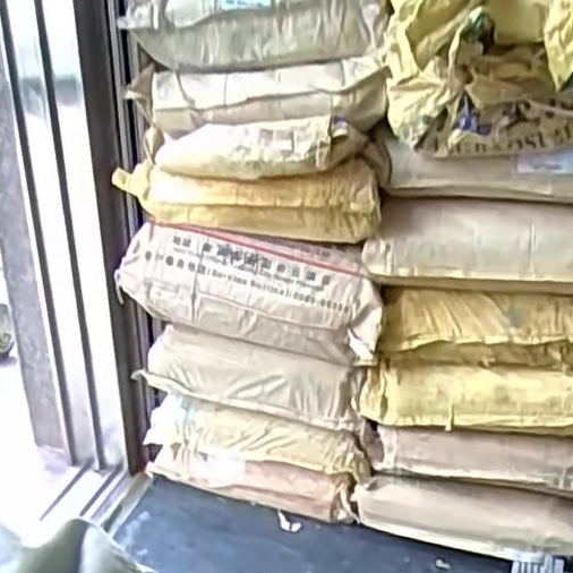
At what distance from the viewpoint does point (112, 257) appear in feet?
4.710

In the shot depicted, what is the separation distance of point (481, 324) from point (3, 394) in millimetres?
1283

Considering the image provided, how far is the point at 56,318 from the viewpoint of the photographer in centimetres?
150.6

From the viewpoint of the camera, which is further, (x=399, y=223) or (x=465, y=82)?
(x=399, y=223)

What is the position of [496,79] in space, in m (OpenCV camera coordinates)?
(0.261, -0.256, 1.019)

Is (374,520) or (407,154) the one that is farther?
(374,520)

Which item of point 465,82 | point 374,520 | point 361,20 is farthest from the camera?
point 374,520

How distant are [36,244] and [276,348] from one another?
0.465 m

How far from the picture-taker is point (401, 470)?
142.1 cm

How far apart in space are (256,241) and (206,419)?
0.367m

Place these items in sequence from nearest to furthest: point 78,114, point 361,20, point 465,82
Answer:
point 465,82 → point 361,20 → point 78,114

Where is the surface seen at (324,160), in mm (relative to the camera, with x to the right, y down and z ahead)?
(56, -186, 1211)

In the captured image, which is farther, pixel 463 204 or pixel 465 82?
pixel 463 204

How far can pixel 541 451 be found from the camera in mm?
1337

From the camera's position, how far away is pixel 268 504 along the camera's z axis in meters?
1.536

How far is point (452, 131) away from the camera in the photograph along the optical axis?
1179mm

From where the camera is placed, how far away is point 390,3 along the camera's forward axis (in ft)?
3.664

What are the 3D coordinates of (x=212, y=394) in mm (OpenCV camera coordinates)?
(-134, 196, 1466)

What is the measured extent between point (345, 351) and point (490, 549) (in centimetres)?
44.0

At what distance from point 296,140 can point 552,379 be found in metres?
0.564

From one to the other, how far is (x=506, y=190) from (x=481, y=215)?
54 mm

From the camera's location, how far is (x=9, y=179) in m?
1.432

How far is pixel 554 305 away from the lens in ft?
4.152
